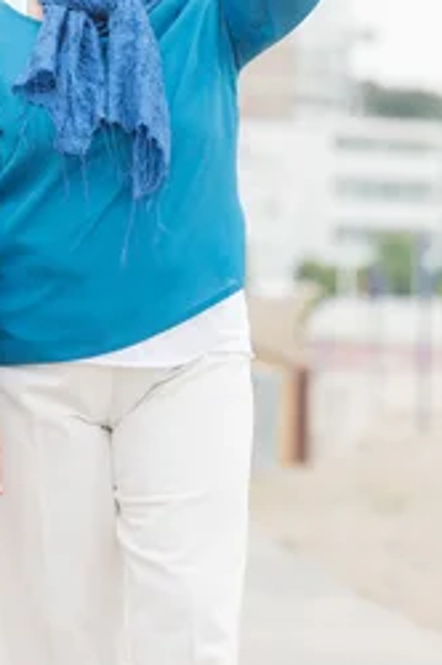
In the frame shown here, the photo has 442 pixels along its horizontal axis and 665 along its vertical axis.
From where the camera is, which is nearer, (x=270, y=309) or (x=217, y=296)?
(x=217, y=296)

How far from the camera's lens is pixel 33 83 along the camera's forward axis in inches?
231

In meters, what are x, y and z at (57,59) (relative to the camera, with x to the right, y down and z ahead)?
(-0.24, -0.40, 5.83)

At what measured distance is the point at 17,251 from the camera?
5940 mm

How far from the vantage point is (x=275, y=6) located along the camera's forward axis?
591cm

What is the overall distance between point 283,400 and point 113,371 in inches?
1081

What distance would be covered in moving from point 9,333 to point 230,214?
1.24ft

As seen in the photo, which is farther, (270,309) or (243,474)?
(270,309)

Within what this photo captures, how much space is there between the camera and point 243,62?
605 centimetres

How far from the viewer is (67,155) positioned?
5.90 metres

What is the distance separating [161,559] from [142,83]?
0.71 m

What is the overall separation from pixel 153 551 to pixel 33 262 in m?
0.47

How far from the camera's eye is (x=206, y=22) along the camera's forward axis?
19.5ft

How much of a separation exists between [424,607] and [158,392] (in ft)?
35.1

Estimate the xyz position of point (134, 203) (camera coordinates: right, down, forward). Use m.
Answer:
(-0.13, -0.19, 5.88)

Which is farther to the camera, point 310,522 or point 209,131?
point 310,522

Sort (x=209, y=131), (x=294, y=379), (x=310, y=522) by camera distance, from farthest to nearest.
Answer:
(x=294, y=379), (x=310, y=522), (x=209, y=131)

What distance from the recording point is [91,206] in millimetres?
5907

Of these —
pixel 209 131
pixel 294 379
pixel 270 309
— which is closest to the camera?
pixel 209 131

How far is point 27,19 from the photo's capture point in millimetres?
5997

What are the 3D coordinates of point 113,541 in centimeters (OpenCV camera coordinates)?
(-16, 32, 604)

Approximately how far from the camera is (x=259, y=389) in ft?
97.1

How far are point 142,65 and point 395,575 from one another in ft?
43.1
